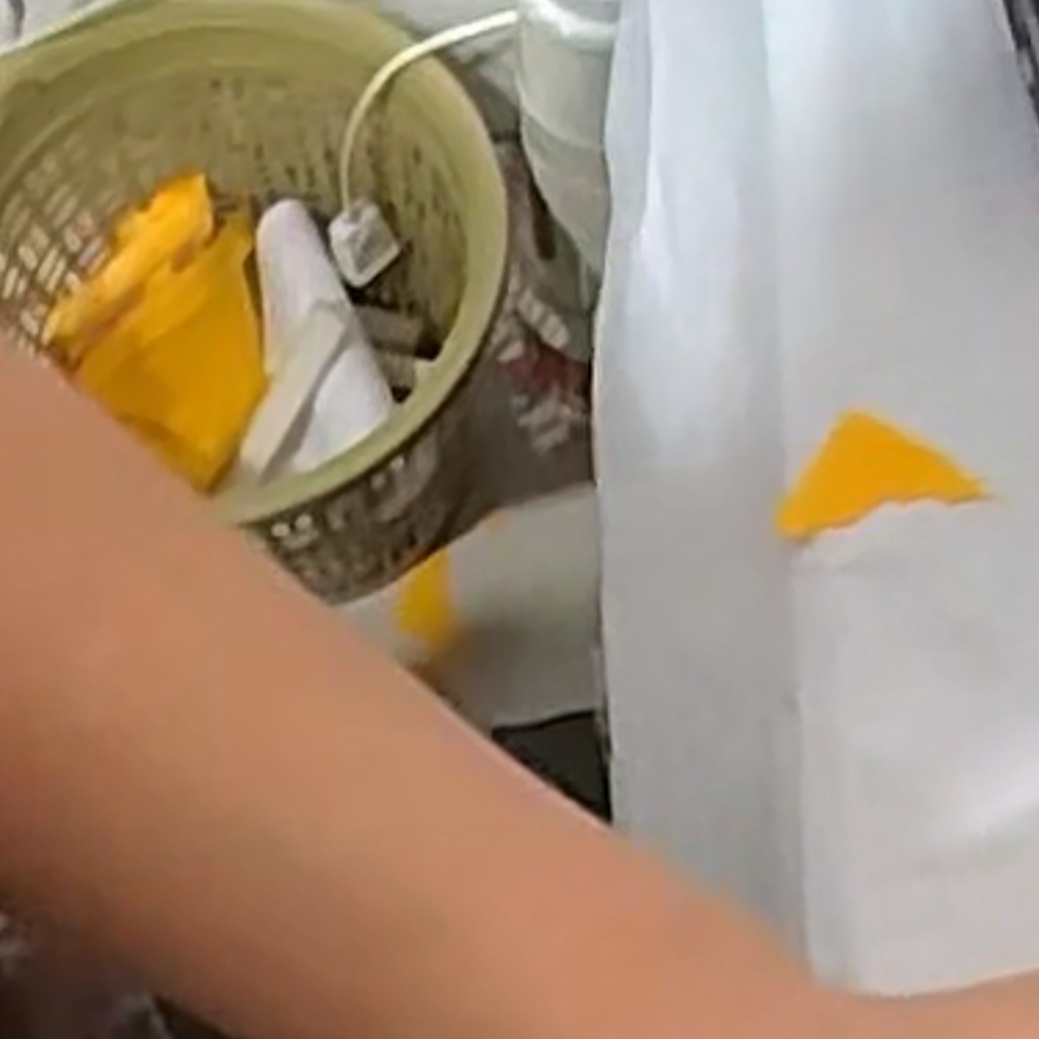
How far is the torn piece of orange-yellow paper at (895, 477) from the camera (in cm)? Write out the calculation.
Endpoints: (778, 528), (980, 479)
Physical span ≈ 3.6 cm
Span in pixels = √((980 − 778)² + (528 − 479)²) = 208 px
Focal length ≈ 2000 px
Depth = focal length × physical span / span in pixels = 2000 × 3.6 / 208 = 34.6 cm
